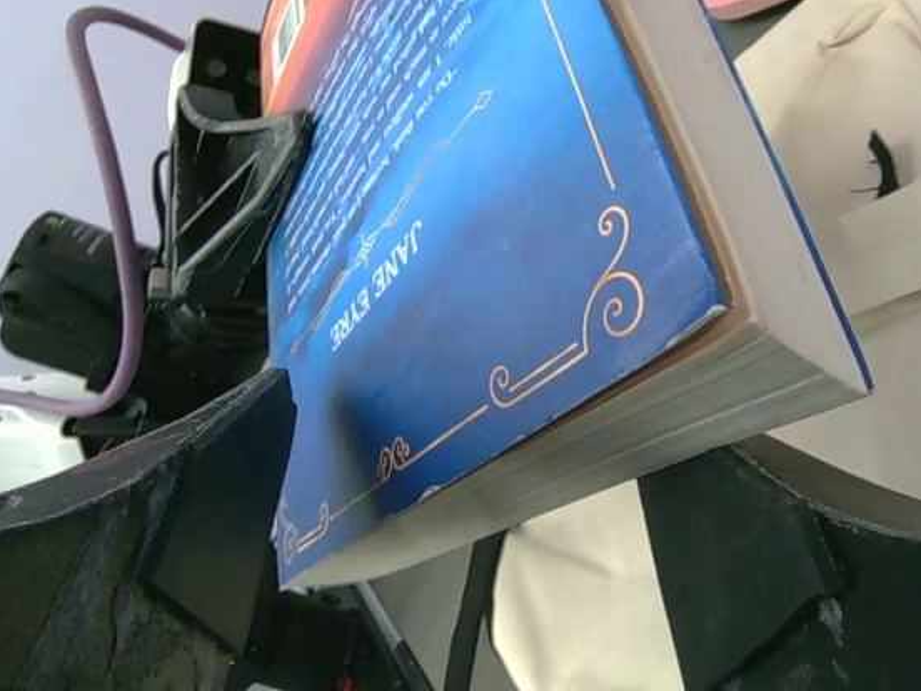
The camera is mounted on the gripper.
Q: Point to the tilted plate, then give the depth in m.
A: No tilted plate in view, so I can't say.
Q: Give the pixel coordinates of a book.
A: (478, 276)
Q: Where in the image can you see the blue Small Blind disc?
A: I can't find the blue Small Blind disc in this picture.
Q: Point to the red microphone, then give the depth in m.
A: The camera can't see the red microphone from here.
